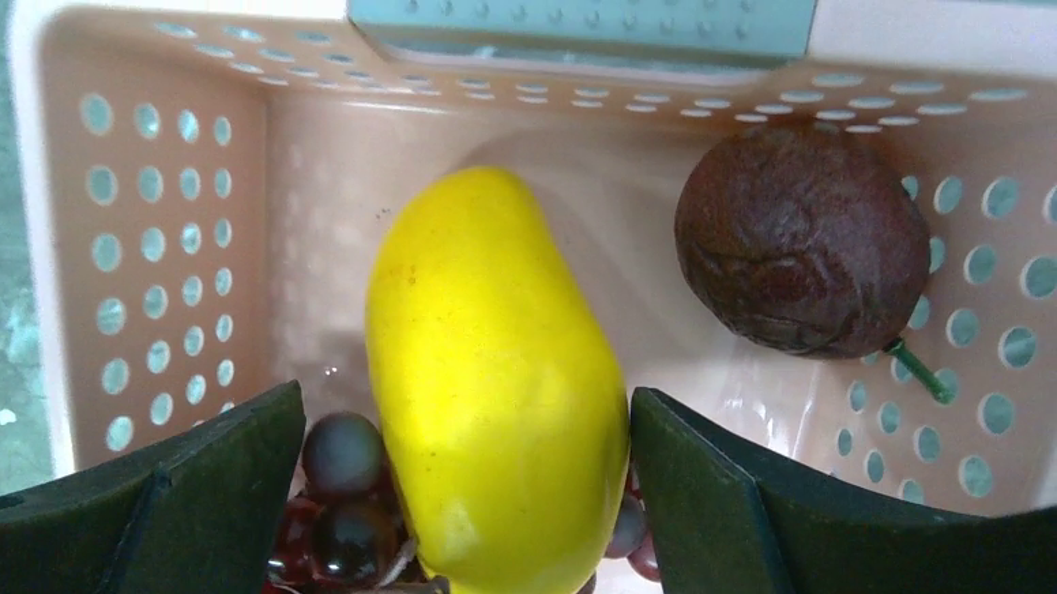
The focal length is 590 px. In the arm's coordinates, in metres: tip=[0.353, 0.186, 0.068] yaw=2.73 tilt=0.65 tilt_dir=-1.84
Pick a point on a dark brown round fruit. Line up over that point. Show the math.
Dark brown round fruit: at (802, 228)
Where the gripper would land: (467, 398)
Gap right in the image ≈ 0.077 m
Gap up in the image ≈ 0.043 m
Image right, in the arm's axes = (cos(yaw), sin(yaw)) = (cos(2.73), sin(2.73)) = (-0.916, 0.400)
Image up, in the arm's axes = (-sin(yaw), cos(yaw)) = (-0.400, -0.916)
Move = gap right × image right + gap up × image up = 0.077 × (-0.916, 0.400) + 0.043 × (-0.400, -0.916) = (-0.088, -0.009) m
Goal = tip + move = (0.353, 0.186) + (-0.088, -0.009) = (0.265, 0.177) m
Distance to move = √((-0.088)² + (-0.009)²) = 0.088 m
Lined up to begin with (within 0.02 m)? 0.088 ≥ 0.02, so no
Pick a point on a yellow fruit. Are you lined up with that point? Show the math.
Yellow fruit: at (497, 378)
Where the gripper would land: (467, 398)
Gap right in the image ≈ 0.010 m
Gap up in the image ≈ 0.012 m
Image right, in the arm's axes = (cos(yaw), sin(yaw)) = (cos(2.73), sin(2.73)) = (-0.916, 0.400)
Image up, in the arm's axes = (-sin(yaw), cos(yaw)) = (-0.400, -0.916)
Move = gap right × image right + gap up × image up = 0.010 × (-0.916, 0.400) + 0.012 × (-0.400, -0.916) = (-0.014, -0.007) m
Goal = tip + move = (0.353, 0.186) + (-0.014, -0.007) = (0.339, 0.179) m
Distance to move = √((-0.014)² + (-0.007)²) = 0.016 m
Lined up (within 0.02 m)? 0.016 < 0.02, so yes
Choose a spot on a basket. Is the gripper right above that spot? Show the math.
Basket: at (240, 128)
Where the gripper would land: (467, 398)
Gap right in the image ≈ -0.074 m
Gap up in the image ≈ 0.069 m
Image right, in the arm's axes = (cos(yaw), sin(yaw)) = (cos(2.73), sin(2.73)) = (-0.916, 0.400)
Image up, in the arm's axes = (-sin(yaw), cos(yaw)) = (-0.400, -0.916)
Move = gap right × image right + gap up × image up = -0.074 × (-0.916, 0.400) + 0.069 × (-0.400, -0.916) = (0.040, -0.093) m
Goal = tip + move = (0.353, 0.186) + (0.040, -0.093) = (0.393, 0.093) m
Distance to move = √(0.040² + (-0.093)²) = 0.101 m
Lined up (within 0.02 m)? 0.101 ≥ 0.02, so no
